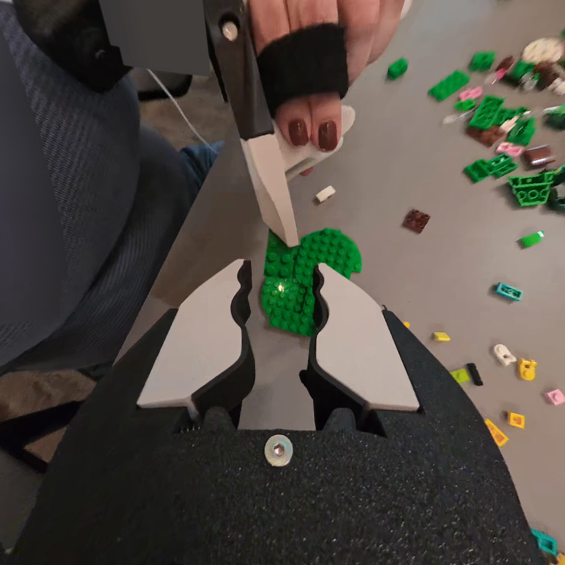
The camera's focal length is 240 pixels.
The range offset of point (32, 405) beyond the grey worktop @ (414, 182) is 839 mm.
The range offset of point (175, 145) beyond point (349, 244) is 1015 mm.
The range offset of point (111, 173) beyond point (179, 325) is 104 mm.
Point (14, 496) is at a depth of 233 mm.
